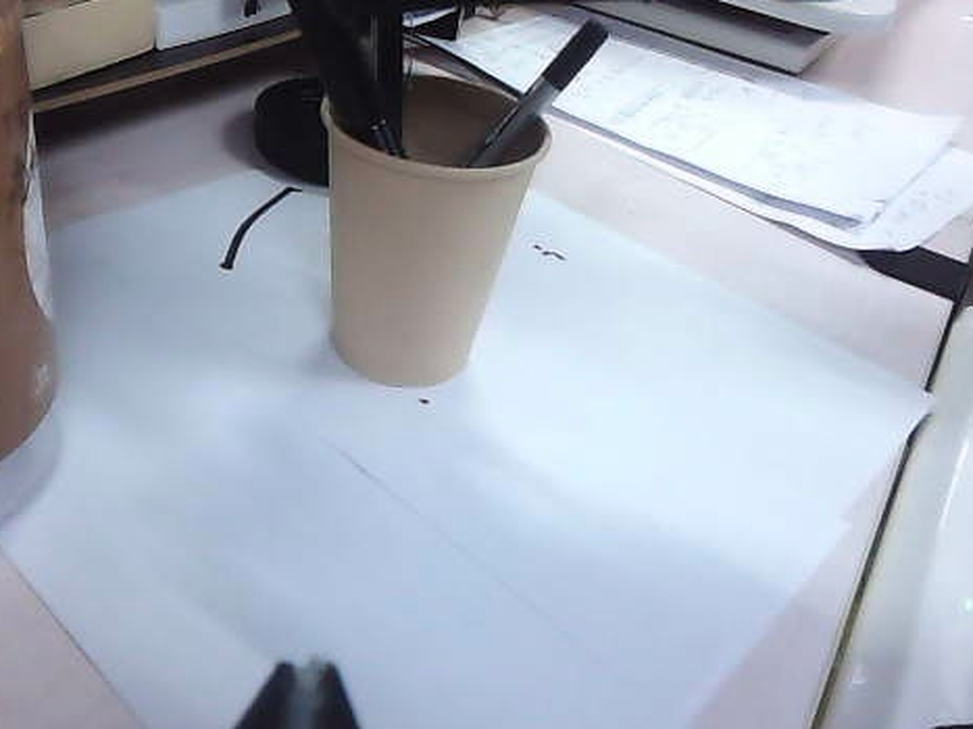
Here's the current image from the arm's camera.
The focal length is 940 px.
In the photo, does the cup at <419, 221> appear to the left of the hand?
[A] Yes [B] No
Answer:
B
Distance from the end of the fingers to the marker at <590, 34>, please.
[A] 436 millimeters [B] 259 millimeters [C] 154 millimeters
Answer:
B
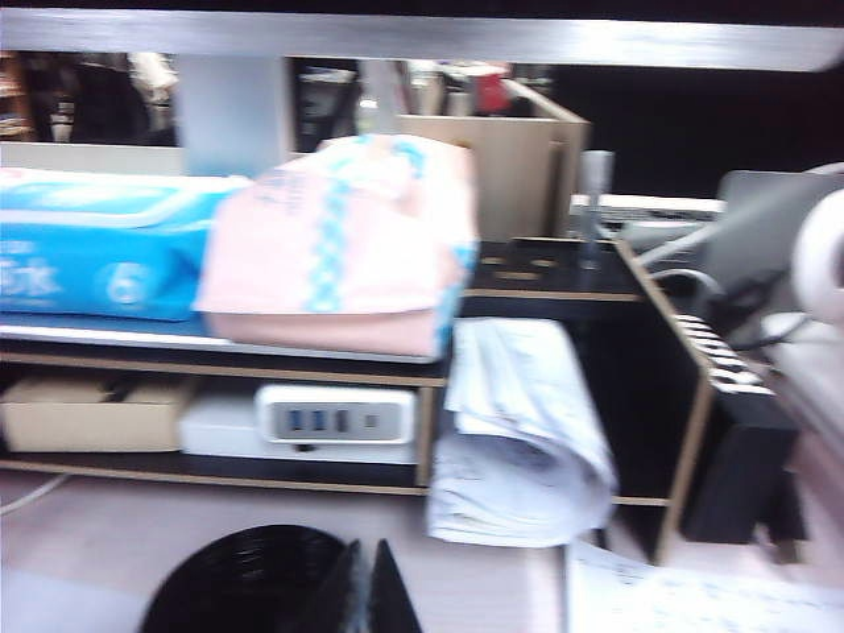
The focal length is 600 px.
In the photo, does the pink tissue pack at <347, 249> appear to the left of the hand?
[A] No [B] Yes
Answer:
B
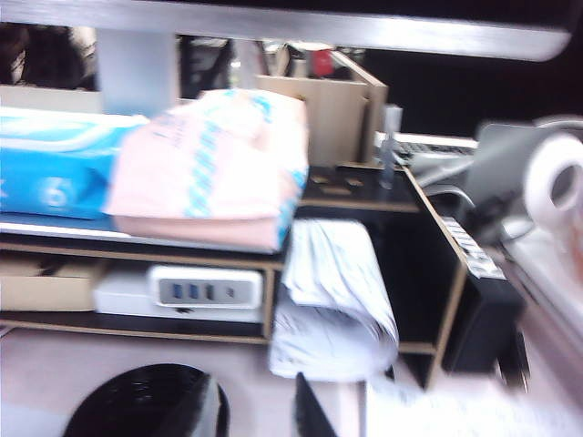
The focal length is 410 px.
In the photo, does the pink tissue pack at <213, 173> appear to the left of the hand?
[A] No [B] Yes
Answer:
B
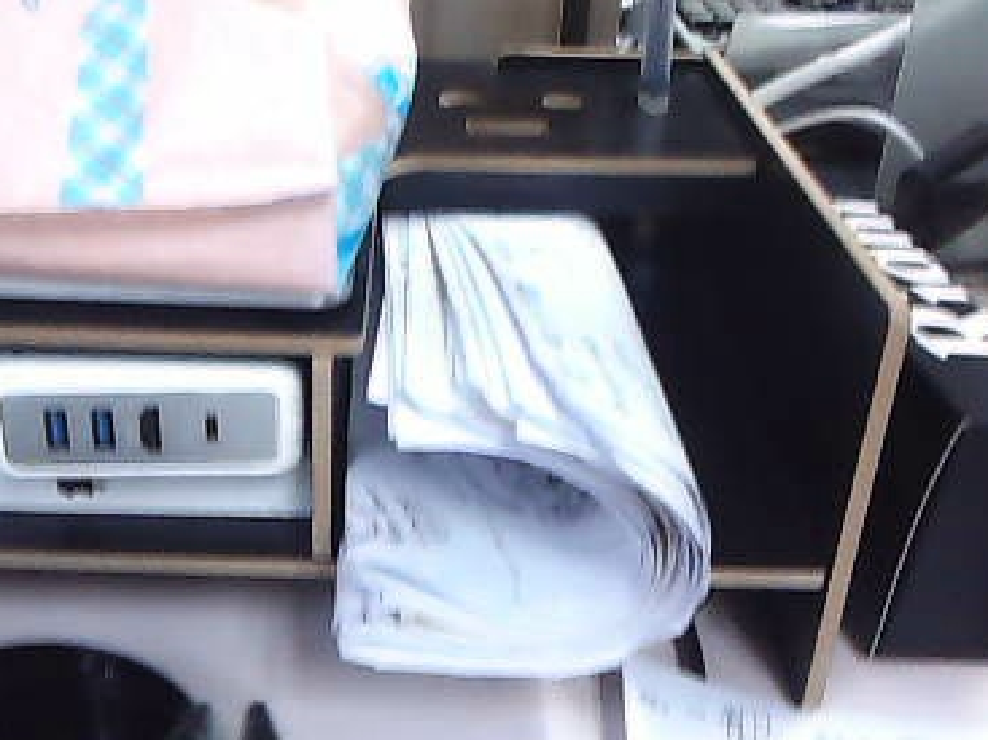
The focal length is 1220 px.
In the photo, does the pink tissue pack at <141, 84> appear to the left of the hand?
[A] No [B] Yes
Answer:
B
